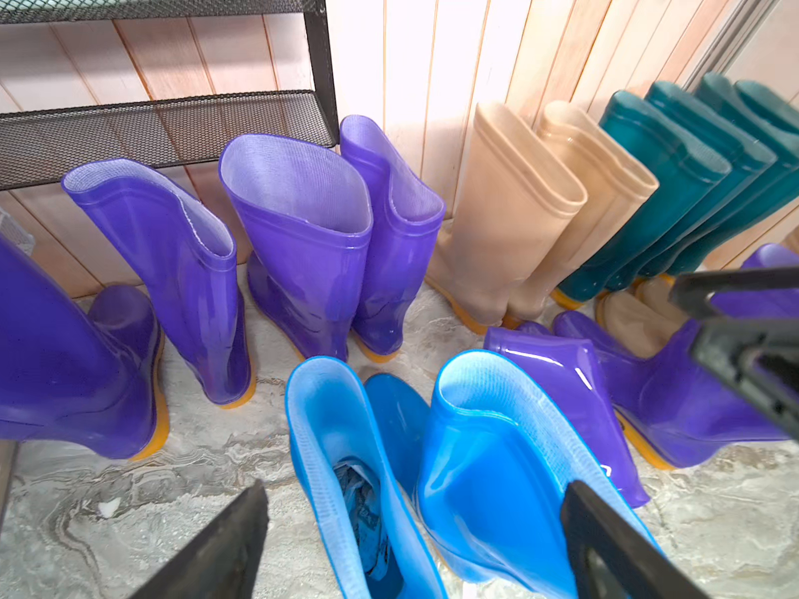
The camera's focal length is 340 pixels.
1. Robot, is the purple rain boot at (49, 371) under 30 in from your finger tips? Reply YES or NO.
YES
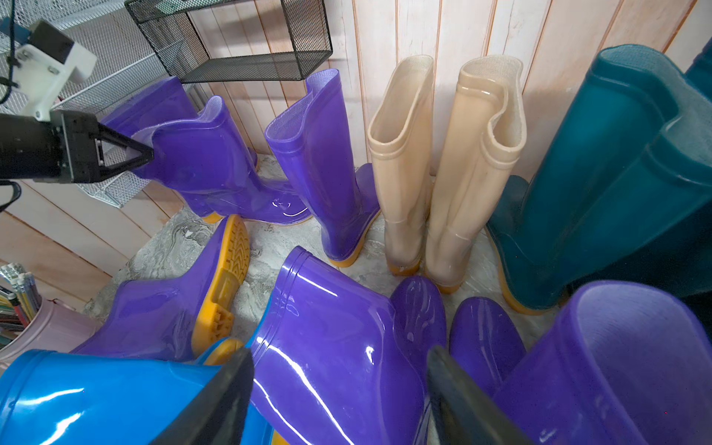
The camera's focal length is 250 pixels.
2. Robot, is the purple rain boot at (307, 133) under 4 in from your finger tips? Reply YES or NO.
NO
